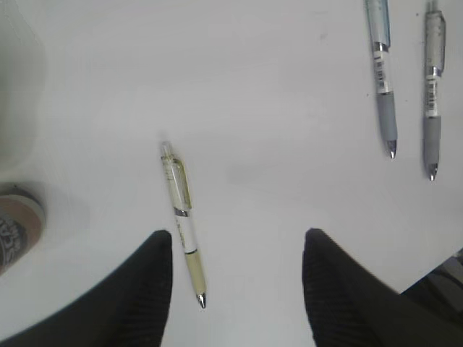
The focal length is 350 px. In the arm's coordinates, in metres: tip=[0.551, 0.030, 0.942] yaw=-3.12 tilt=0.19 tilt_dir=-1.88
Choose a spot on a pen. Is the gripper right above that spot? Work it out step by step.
Pen: pixel (174, 170)
Going straight down, the gripper lands at: (222, 159)
Error right in the picture ≈ -0.039 m
Error up in the picture ≈ -0.008 m
Picture right, in the arm's axes = (cos(yaw), sin(yaw)) = (cos(-3.12), sin(-3.12)) = (-1.000, -0.022)
Picture up, in the arm's axes = (-sin(yaw), cos(yaw)) = (0.022, -1.000)
Move = error right × picture right + error up × picture up = -0.039 × (-1.000, -0.022) + (-0.008) × (0.022, -1.000) = (0.039, 0.009) m
Target = tip + move = (0.551, 0.030) + (0.039, 0.009) = (0.590, 0.039) m
Length of the move = √(0.039² + 0.009²) = 0.040 m
Lined up (within 0.02 m)? 0.040 ≥ 0.02, so no
